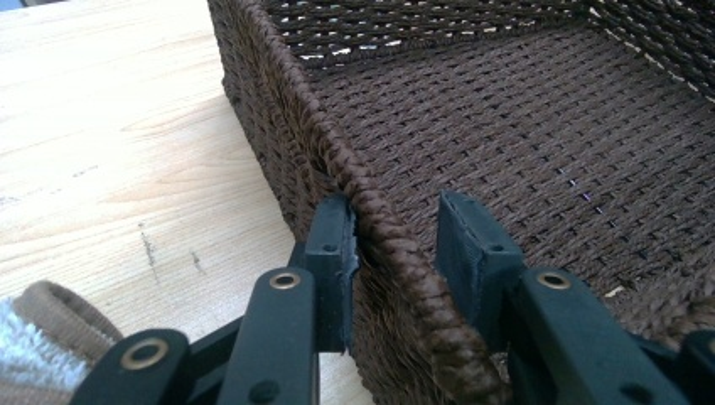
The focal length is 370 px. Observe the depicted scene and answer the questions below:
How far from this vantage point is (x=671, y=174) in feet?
0.837

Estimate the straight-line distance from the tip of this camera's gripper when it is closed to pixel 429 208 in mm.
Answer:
114

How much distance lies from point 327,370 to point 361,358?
2.6 centimetres

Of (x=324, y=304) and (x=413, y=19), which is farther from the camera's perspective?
(x=413, y=19)

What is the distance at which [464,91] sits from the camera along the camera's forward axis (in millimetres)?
287

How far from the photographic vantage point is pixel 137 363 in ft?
0.181

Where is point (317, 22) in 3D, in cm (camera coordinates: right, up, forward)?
(-2.9, 12.8, 26.0)

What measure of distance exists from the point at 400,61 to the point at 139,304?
251 millimetres

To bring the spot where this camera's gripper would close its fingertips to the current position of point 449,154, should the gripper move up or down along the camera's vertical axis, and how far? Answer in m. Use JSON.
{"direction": "up", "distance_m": 0.040}

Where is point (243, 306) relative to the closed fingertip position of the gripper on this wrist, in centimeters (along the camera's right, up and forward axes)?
(-6.9, -4.6, 7.7)

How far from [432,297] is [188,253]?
16.9cm

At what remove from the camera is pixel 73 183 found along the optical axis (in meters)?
0.221

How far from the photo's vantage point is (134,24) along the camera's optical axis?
12.47 inches

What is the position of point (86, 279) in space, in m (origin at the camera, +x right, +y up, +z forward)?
(-0.142, -0.040, 0.189)

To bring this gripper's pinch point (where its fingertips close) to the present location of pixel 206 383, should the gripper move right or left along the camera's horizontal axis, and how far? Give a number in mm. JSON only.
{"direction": "left", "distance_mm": 35}

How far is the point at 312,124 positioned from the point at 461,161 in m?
0.156

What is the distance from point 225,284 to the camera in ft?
0.642

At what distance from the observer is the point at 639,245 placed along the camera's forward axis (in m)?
0.220

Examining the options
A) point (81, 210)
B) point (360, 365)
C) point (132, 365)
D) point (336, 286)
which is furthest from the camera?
point (81, 210)

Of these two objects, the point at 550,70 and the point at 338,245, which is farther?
the point at 550,70

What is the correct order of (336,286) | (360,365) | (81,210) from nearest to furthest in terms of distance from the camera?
(336,286) < (360,365) < (81,210)

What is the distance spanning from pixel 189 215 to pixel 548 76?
299mm

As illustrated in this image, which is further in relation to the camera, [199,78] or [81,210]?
[199,78]

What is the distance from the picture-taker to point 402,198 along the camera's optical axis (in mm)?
224

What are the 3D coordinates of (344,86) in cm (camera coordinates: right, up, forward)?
(-1.0, 8.8, 27.8)

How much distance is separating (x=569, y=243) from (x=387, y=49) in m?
0.200

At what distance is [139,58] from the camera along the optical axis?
29.2 cm
